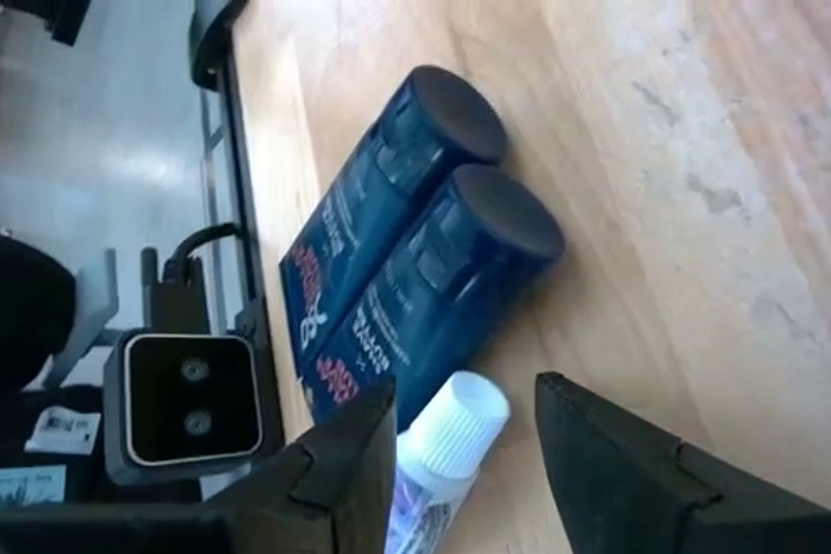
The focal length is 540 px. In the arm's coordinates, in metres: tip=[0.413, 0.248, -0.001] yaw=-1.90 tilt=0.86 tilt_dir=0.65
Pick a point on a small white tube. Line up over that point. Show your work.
Small white tube: pixel (444, 438)
Going straight down, the gripper lands at: (488, 392)
Error right in the picture: about -0.007 m
Error up in the picture: about -0.010 m
Picture right, in the arm's axes = (cos(yaw), sin(yaw)) = (cos(-1.90), sin(-1.90)) = (-0.323, -0.946)
Picture up, in the arm's axes = (-sin(yaw), cos(yaw)) = (0.946, -0.323)
Move = error right * picture right + error up * picture up = -0.007 * (-0.323, -0.946) + (-0.010) * (0.946, -0.323) = (-0.007, 0.010) m
Target = tip + move = (0.413, 0.248) + (-0.007, 0.010) = (0.406, 0.258) m
Length of the move = sqrt((-0.007)^2 + 0.010^2) = 0.012 m
Lined up before the move (within 0.02 m)? 0.012 < 0.02, so yes
